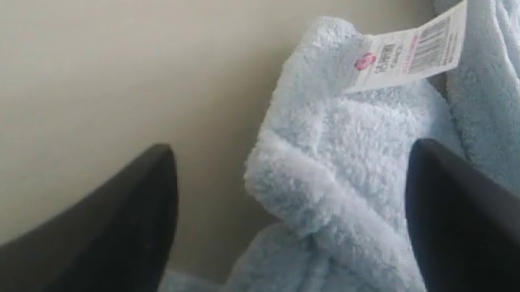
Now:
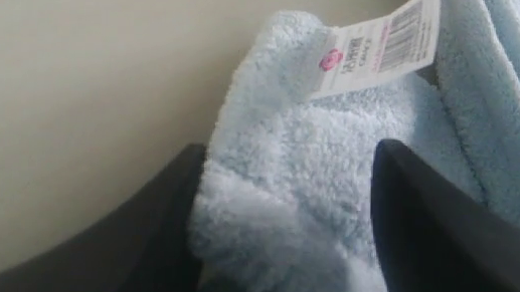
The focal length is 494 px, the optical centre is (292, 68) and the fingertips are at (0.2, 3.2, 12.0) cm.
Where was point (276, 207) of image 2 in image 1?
[320, 169]
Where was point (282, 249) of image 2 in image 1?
[326, 200]
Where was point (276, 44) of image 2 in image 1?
[320, 43]
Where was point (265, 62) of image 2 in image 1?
[311, 57]
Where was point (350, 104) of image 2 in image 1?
[377, 101]
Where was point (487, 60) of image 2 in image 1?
[499, 76]
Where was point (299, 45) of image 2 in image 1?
[338, 46]
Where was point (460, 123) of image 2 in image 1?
[466, 133]
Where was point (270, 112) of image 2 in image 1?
[314, 98]
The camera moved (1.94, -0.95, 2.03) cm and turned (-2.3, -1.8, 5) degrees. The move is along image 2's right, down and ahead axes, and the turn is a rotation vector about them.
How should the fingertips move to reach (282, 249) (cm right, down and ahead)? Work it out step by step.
Match in image 1: (326, 200)
Lens distortion: small
With the camera's turn undone = (326, 200) rotated by (2.3, 1.8, -5) degrees = (352, 175)
Parallax in y = 175 - 249 = -74 px
Pixels from centre = 175 - 68 = 107 px
Depth = (focal length × move down - pixels from centre × move ahead) / parallax = (494 × (-0.95) - 107 × 2.03) / (-74) = (-469.3 - 217.21) / (-74) = -686.51 / (-74) = 9.3 cm
Right of the camera = (x - centre x) × depth / focal length = (282 - 292) × 9.3 / 494 = -0.2 cm
Down from the camera = (y - centre y) × depth / focal length = (249 - 68) × 9.3 / 494 = 3.4 cm
From the fingertips = (right, down, depth) - fingertips = (-0.2, 3.4, 9.3) - (0.2, 3.2, 12.0) = (-0.4, 0.2, -2.7) cm
Between the fingers? maybe
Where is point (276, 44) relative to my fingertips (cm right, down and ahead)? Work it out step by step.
Match in image 1: (320, 43)
Lens distortion: small
With the camera's turn undone = (320, 43) rotated by (2.3, 1.8, -5) degrees = (333, 20)
Parallax in x = 333 - 276 = 57 px
Pixels from centre = 333 - 292 = 41 px
Depth = (focal length × move right - pixels from centre × move ahead) / parallax = (494 × 1.94 - 41 × 2.03) / 57 = (958.36 - 83.23) / 57 = 875.13 / 57 = 15.4 cm
Right of the camera = (x - centre x) × depth / focal length = (276 - 292) × 15.4 / 494 = -0.5 cm
Down from the camera = (y - centre y) × depth / focal length = (44 - 68) × 15.4 / 494 = -0.7 cm
From the fingertips = (right, down, depth) - fingertips = (-0.5, -0.7, 15.4) - (0.2, 3.2, 12.0) = (-0.7, -3.9, 3.4) cm
Between the fingers? no
